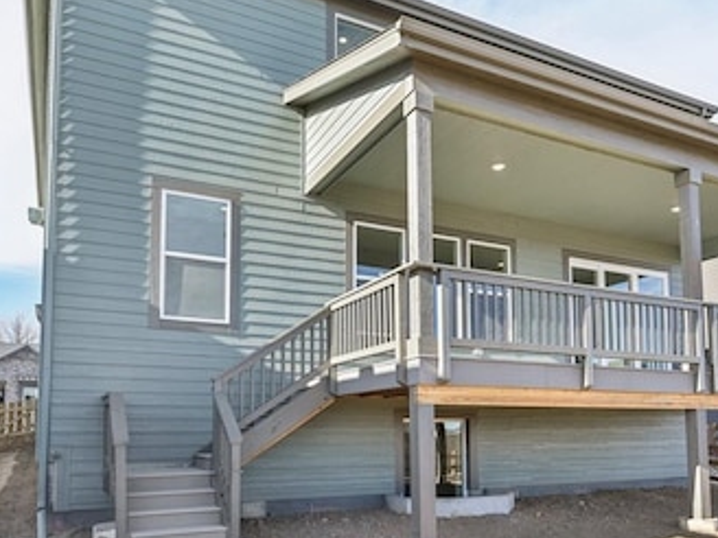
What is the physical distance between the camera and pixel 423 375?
285 inches

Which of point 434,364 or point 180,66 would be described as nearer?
point 434,364

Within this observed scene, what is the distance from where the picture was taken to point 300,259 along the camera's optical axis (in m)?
10.3

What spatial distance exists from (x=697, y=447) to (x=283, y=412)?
15.8 ft

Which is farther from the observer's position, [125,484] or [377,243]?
[377,243]

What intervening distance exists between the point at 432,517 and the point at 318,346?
9.23ft

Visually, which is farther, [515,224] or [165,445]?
[515,224]

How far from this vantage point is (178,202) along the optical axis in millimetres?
9713

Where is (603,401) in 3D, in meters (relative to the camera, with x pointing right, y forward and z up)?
(2.63, 8.41, -1.43)

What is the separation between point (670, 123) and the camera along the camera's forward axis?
9203 mm

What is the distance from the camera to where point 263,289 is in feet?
32.7

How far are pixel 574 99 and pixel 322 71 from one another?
289 centimetres

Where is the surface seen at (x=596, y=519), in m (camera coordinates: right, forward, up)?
(3.00, 9.89, -3.15)

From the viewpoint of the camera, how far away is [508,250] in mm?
12154

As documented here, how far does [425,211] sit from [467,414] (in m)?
4.72

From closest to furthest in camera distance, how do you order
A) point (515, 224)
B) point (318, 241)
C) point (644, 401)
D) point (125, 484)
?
point (125, 484) → point (644, 401) → point (318, 241) → point (515, 224)

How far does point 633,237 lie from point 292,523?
7767mm

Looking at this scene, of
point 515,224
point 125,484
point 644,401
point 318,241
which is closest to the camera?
point 125,484

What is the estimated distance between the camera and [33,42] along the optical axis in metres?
12.4

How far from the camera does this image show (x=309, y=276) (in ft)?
33.8

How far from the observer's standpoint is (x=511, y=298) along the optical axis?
802 centimetres

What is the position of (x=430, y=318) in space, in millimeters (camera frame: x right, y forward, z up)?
(668, 7357, -449)

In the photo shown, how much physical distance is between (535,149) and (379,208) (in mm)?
2412
